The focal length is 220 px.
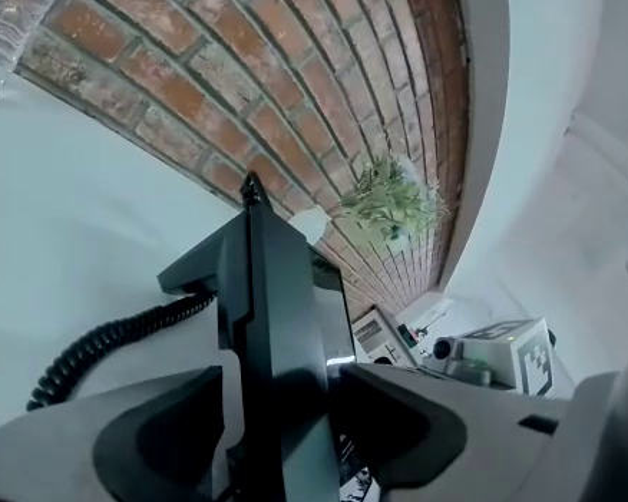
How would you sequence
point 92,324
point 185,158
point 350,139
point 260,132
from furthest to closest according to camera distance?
1. point 350,139
2. point 260,132
3. point 185,158
4. point 92,324

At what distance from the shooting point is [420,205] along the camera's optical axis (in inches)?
13.72

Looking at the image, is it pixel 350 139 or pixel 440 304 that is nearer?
pixel 350 139

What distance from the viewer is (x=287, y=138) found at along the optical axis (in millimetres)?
374

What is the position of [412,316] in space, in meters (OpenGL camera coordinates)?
(1.287, -0.829, -2.671)

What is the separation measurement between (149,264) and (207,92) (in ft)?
0.870

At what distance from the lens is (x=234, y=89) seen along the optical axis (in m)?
0.269

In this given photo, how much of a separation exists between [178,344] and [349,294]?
1.092m

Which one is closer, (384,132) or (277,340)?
(277,340)

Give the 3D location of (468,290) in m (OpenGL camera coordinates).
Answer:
(1.965, -0.473, -2.488)

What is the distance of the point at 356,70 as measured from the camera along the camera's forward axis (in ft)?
1.122

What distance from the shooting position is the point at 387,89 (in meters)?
0.402

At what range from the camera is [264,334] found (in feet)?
0.247

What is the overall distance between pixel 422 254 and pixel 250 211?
1429 mm

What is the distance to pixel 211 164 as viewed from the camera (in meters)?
0.330

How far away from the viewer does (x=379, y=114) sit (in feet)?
1.441

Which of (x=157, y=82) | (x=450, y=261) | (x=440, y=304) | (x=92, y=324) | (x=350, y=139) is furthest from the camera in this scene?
(x=440, y=304)

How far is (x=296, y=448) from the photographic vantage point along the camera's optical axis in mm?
65

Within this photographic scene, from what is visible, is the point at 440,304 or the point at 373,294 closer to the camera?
the point at 373,294

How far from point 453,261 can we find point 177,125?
73.47 inches

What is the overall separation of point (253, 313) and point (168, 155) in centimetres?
33.2

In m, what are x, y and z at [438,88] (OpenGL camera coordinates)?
(0.330, 0.417, -0.461)

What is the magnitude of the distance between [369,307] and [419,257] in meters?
0.542
